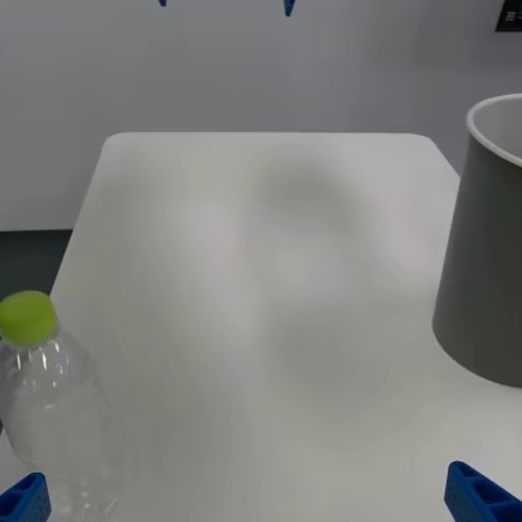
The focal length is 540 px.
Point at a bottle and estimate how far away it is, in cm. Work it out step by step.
Pixel: (51, 426)
Edges: (3, 429), (101, 391)
Size in the image = sqrt((101 - 3)**2 + (429 - 391)**2) = 105 px
Actual size ~ 6.3 cm
Depth = focal length * actual size / size in the image = 540 * 6.3 / 105 = 32.4 cm
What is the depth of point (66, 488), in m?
0.372
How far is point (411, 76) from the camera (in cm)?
177.0
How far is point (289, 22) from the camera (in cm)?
162.1
